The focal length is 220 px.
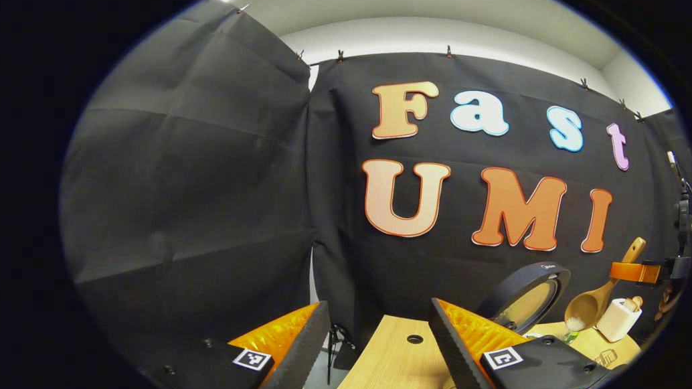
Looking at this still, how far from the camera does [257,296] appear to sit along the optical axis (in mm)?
612

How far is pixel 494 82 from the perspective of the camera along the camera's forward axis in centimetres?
61.5

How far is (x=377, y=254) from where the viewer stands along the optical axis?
824 mm

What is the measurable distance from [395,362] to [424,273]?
0.40 metres

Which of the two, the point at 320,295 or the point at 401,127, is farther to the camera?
the point at 320,295

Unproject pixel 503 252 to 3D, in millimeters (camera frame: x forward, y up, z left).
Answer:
(580, -223, -552)

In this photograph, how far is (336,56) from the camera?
3.084 feet

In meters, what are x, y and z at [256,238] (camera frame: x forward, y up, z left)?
(0.641, -0.152, 0.294)

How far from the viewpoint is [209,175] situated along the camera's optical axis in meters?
0.49

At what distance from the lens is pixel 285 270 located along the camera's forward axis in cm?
75.7

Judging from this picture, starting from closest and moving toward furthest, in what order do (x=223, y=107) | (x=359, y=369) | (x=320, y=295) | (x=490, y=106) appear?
(x=359, y=369), (x=223, y=107), (x=490, y=106), (x=320, y=295)

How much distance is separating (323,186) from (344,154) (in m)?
0.18

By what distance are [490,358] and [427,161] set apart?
0.74m

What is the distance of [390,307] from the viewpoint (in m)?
0.81

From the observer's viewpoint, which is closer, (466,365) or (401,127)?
(466,365)

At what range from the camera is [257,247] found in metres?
0.64

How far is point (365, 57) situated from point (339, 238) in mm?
1010
